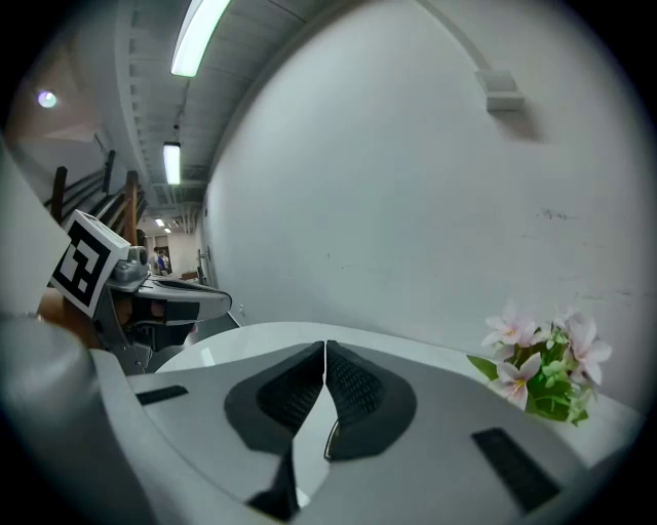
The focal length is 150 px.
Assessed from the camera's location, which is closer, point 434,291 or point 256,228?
point 434,291

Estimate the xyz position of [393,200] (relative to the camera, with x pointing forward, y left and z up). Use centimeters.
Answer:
(33.8, -15.2, 14.8)

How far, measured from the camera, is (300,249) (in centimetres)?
59.8

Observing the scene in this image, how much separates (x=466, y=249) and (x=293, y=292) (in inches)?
24.65

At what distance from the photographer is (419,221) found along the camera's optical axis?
308mm

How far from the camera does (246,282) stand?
1086 millimetres

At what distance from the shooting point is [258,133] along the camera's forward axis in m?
0.735

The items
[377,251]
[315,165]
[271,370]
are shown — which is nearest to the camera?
[271,370]

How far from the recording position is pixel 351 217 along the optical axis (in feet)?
1.391

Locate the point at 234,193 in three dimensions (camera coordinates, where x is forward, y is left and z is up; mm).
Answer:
(1070, 760, 559)

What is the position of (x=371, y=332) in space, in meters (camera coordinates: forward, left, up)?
(0.404, -0.116, -0.195)

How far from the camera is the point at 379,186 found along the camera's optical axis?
353 millimetres

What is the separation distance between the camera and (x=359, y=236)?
1.367ft

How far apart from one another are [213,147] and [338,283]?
241.7cm

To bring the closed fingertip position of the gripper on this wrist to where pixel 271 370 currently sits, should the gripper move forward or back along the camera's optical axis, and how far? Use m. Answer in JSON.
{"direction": "back", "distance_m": 0.039}

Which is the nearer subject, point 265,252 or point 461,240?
point 461,240

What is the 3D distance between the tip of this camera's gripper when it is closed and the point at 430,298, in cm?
31.4

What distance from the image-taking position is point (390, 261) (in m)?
0.368

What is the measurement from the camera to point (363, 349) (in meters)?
0.340

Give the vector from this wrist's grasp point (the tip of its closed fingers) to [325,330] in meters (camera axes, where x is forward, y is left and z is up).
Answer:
(0.327, 0.004, -0.146)

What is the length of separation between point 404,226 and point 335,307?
334mm

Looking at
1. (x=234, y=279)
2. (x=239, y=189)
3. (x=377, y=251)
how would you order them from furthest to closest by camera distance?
(x=234, y=279)
(x=239, y=189)
(x=377, y=251)

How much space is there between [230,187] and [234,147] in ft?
1.174

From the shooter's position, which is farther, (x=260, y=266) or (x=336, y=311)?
(x=260, y=266)

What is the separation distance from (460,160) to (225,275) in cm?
208.7

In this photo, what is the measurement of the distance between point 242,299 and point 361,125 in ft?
4.739

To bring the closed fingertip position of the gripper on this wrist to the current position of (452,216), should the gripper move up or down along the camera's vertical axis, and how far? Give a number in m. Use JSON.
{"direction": "up", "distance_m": 0.147}
